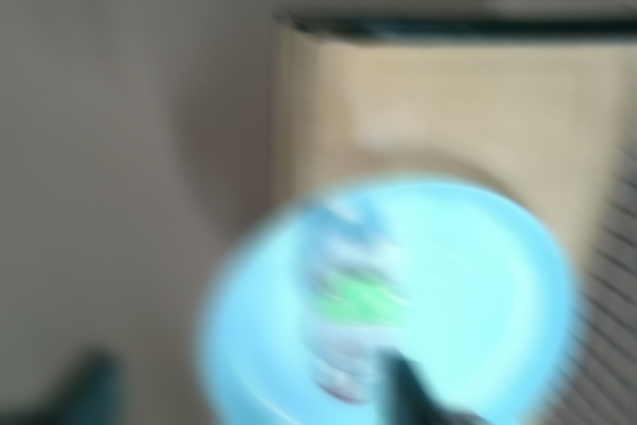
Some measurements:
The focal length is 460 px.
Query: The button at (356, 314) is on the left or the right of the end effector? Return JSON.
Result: {"estimate": "right"}
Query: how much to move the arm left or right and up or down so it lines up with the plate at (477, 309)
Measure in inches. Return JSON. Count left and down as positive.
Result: {"left_in": -4.5, "down_in": -0.1}
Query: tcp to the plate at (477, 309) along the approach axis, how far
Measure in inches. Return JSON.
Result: {"estimate_in": 2.9}
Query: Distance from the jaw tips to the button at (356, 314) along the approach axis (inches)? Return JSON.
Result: {"estimate_in": 1.5}
